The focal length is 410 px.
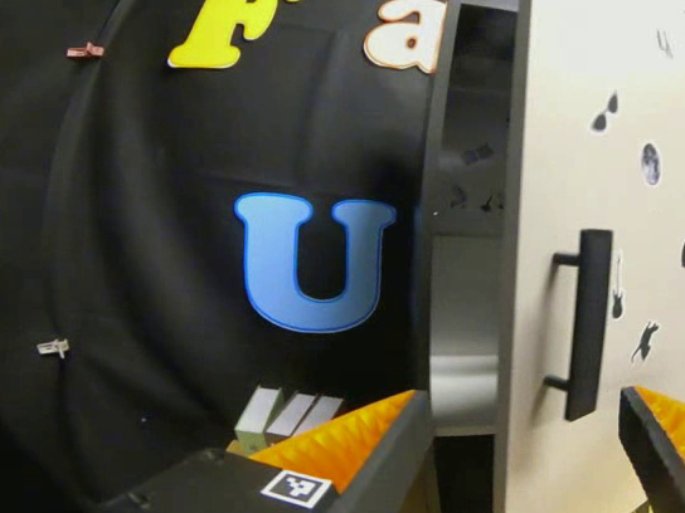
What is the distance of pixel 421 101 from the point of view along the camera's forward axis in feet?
2.655

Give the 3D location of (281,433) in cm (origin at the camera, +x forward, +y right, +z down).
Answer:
(49.5, -10.7, 26.1)

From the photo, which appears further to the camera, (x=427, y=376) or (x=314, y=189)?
(x=314, y=189)

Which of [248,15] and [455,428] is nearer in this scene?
[455,428]

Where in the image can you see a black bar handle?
[588, 325]

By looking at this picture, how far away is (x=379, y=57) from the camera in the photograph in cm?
80.8

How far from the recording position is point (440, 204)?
69.1 cm

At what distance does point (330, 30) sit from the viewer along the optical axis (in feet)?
2.644

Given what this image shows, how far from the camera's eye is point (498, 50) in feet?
1.906

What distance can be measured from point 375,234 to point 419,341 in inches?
17.52

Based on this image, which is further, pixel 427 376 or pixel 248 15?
pixel 248 15

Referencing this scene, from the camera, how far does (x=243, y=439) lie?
492 mm

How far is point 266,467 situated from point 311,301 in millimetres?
729

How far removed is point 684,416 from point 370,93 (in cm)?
85.9

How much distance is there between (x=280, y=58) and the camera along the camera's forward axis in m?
0.810

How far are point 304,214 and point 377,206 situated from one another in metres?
0.151

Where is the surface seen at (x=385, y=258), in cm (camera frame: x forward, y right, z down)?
(81.7, 8.8, 0.4)

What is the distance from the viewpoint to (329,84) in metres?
0.810

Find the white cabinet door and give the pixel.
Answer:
(602, 160)
